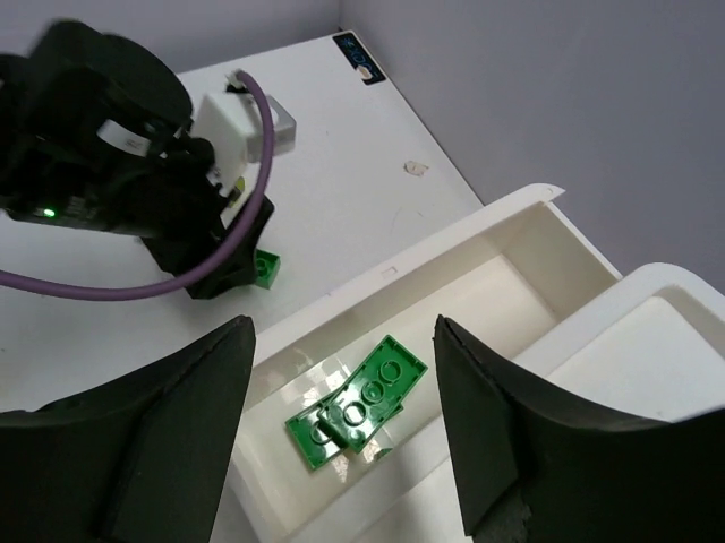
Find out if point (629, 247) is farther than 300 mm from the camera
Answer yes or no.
Yes.
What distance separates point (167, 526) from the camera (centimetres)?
8.6 cm.
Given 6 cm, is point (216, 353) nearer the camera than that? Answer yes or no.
No.
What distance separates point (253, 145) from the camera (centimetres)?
29.7 cm.
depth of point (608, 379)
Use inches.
8.6 in.
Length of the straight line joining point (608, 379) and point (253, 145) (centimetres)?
25.3 cm.
